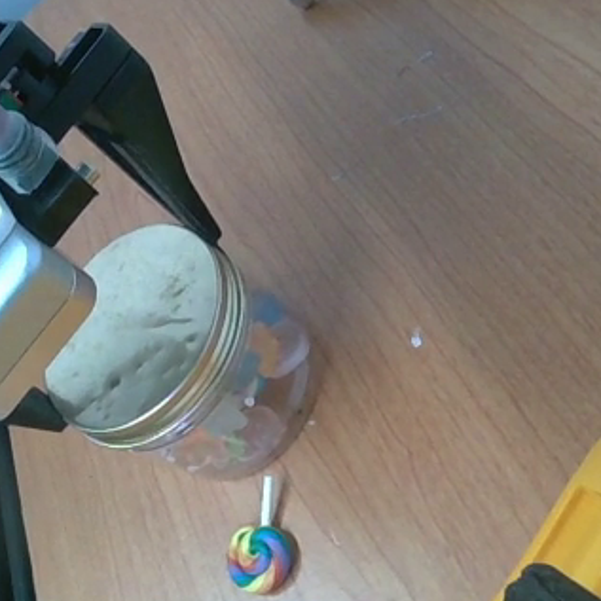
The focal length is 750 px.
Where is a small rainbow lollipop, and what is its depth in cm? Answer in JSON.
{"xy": [260, 550], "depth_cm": 26.9}
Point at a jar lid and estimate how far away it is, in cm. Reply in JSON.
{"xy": [146, 332], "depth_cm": 25.8}
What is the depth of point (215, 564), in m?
0.286
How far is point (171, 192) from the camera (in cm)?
24.0
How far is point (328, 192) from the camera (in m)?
0.326
